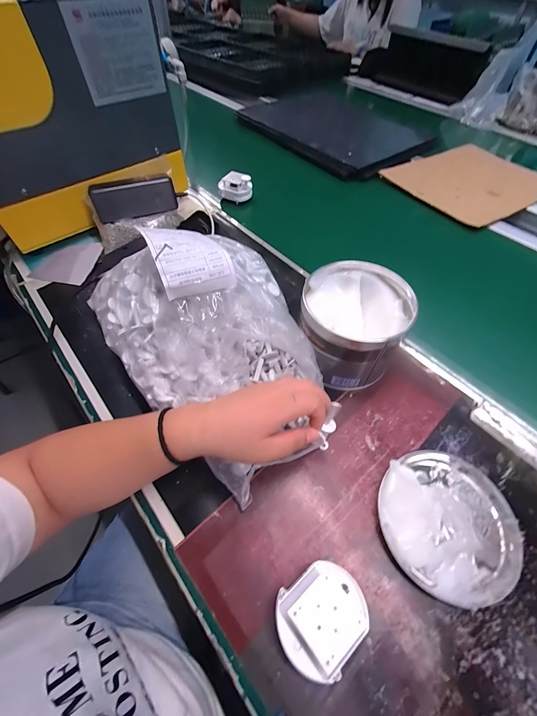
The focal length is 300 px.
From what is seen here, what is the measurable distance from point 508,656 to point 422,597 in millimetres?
71

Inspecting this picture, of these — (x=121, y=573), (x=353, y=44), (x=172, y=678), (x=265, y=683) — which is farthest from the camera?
(x=353, y=44)

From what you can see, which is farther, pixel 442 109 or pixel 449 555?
pixel 442 109

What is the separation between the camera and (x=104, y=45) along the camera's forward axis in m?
0.405

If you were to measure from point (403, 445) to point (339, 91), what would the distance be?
5.383 feet

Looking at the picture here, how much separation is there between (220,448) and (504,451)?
0.326 m

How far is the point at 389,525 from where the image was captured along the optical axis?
0.931 ft

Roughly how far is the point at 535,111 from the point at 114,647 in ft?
5.078

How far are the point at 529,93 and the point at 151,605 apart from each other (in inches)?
62.52

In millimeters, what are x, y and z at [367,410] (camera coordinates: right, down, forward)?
(122, 64, 363)

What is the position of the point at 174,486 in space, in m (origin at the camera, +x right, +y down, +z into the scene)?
(-0.099, 0.135, 0.311)

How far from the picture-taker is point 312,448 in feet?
1.054

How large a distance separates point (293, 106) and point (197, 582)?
1.121m

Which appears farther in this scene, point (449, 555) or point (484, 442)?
point (484, 442)

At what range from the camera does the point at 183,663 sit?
0.339 m

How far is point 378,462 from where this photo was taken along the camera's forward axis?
0.329m

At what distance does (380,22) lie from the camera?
1385 millimetres

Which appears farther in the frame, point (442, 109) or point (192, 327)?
point (442, 109)

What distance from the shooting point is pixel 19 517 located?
0.243 metres

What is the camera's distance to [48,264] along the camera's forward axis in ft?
1.671

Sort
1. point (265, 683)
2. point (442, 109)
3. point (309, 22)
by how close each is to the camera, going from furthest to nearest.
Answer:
point (309, 22) > point (442, 109) > point (265, 683)

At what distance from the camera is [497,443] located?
34.4cm

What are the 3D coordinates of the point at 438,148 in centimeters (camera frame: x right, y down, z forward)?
(47.5, -58.4, 82.5)
